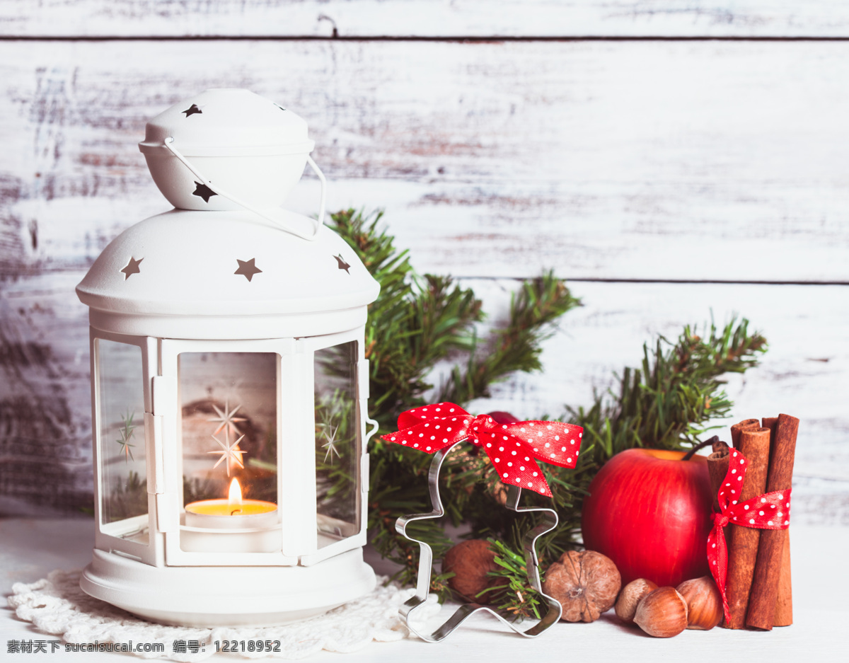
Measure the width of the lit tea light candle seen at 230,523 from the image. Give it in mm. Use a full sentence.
To fit around the lit tea light candle seen at 230,523, the fingers should spread 37 mm.
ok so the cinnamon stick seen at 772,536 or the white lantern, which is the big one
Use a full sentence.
Judging true size, the larger of the cinnamon stick seen at 772,536 and the white lantern is the white lantern.
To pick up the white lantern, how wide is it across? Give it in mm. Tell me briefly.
Edge to edge, the white lantern spans 104 mm.
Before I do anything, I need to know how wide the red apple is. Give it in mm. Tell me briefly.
The true width of the red apple is 58 mm.
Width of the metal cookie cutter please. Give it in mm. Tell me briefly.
The metal cookie cutter measures 64 mm across.
